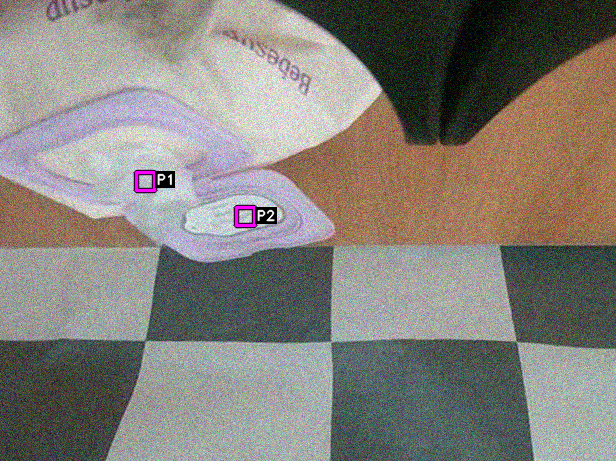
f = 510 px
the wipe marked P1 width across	1.6in
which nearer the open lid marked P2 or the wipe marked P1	The wipe
